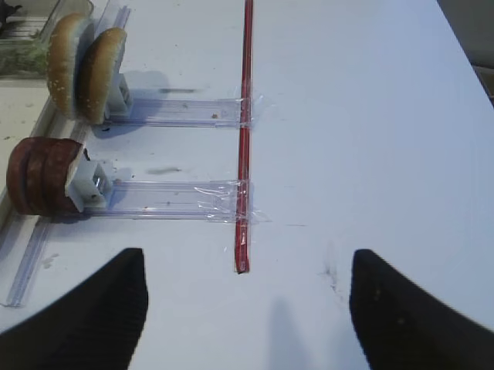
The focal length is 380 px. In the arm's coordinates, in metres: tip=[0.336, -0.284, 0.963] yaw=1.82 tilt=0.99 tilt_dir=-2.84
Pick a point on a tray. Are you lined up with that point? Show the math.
Tray: pixel (15, 100)
Going straight down, the gripper lands at: (264, 365)
Gap right in the image ≈ -0.259 m
Gap up in the image ≈ 0.255 m
Image right, in the arm's axes = (cos(yaw), sin(yaw)) = (cos(1.82), sin(1.82)) = (-0.247, 0.969)
Image up, in the arm's axes = (-sin(yaw), cos(yaw)) = (-0.969, -0.247)
Move = gap right · image right + gap up · image up = -0.259 · (-0.247, 0.969) + 0.255 · (-0.969, -0.247) = (-0.183, -0.314) m
Target = tip + move = (0.336, -0.284) + (-0.183, -0.314) = (0.153, -0.598) m
Distance to move = √((-0.183)² + (-0.314)²) = 0.363 m
Lined up (within 0.02 m)? 0.363 ≥ 0.02, so no
